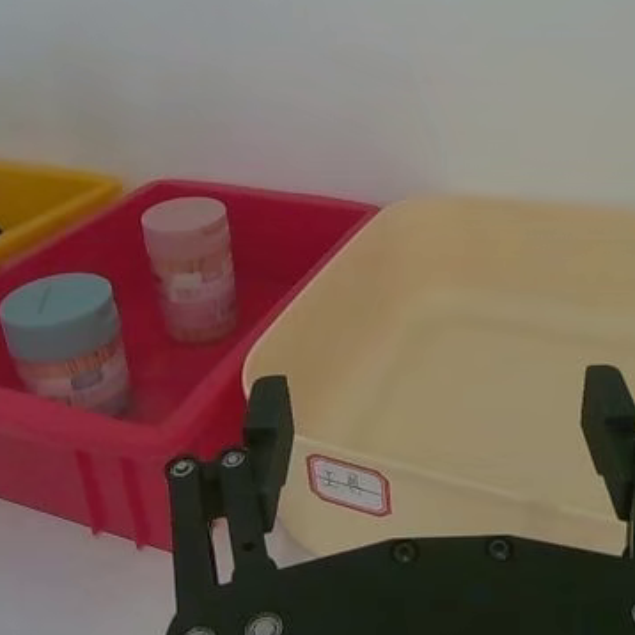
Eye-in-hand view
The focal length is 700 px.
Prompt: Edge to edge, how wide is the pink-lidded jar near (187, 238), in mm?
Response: Approximately 44 millimeters.

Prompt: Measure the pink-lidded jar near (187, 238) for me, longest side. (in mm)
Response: I'd guess 88 millimeters.

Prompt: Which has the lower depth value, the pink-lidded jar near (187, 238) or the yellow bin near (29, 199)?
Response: The pink-lidded jar is the nearer one.

